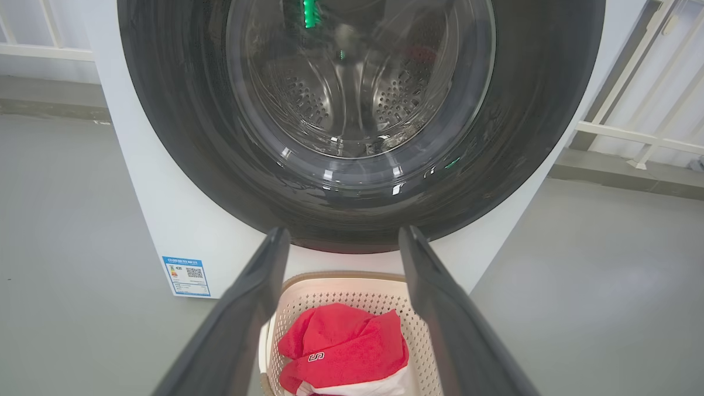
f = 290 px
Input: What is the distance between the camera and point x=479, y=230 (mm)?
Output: 465
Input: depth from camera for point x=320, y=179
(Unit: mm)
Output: 391
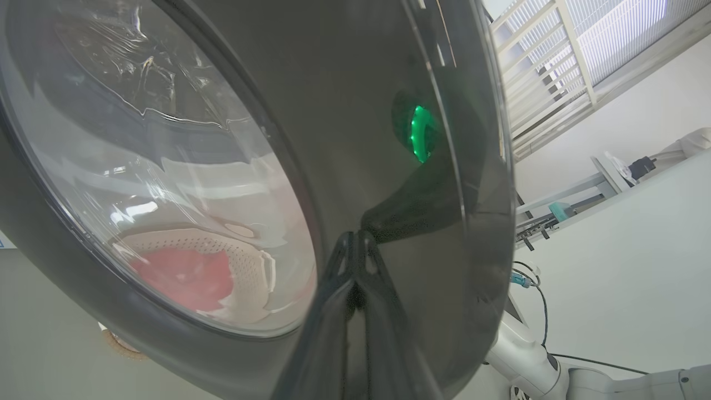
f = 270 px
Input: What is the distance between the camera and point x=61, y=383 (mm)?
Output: 417
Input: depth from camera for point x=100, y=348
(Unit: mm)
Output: 474
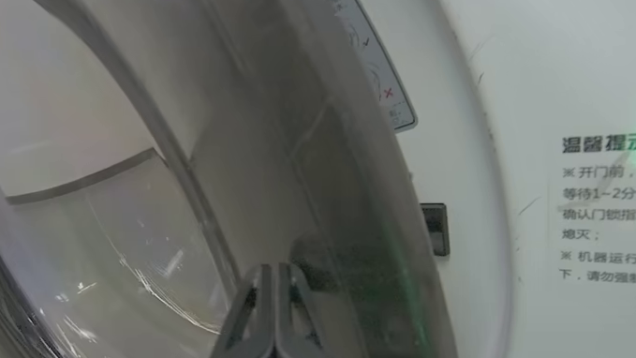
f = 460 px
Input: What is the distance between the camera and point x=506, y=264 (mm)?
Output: 167
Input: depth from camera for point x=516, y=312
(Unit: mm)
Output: 172
